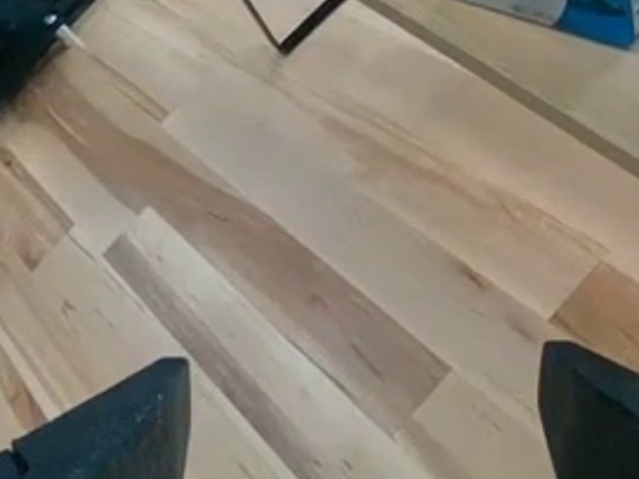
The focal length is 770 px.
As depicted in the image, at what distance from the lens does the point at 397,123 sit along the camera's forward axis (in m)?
0.445

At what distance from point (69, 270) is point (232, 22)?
0.691 ft

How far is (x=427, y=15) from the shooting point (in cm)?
26.9

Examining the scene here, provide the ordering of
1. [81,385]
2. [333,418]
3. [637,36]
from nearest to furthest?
1. [637,36]
2. [333,418]
3. [81,385]

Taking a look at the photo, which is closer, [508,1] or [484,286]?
[508,1]

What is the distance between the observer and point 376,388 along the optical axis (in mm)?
373

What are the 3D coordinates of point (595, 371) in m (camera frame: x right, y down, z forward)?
(0.033, 0.016, 0.094)

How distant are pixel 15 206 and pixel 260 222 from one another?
0.215 metres

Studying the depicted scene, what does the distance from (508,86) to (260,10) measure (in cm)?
33.5

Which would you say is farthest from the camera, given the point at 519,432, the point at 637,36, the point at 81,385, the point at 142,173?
the point at 142,173

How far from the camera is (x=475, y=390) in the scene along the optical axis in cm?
35.4

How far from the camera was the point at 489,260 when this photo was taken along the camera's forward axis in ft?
1.250

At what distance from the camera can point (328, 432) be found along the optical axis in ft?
1.218

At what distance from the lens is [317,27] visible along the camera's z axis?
20.12 inches

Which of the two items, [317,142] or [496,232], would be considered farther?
[317,142]

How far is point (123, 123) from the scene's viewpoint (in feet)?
1.792

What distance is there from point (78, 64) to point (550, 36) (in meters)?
0.457

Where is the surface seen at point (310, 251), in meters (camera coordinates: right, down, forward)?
(-0.006, 0.007, 0.427)

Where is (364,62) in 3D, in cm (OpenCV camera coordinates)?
(2.7, -11.0, 47.7)

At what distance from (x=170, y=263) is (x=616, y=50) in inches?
11.93

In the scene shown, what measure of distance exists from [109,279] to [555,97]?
1.073 feet

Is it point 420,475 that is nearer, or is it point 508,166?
point 420,475

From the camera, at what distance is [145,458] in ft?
0.281
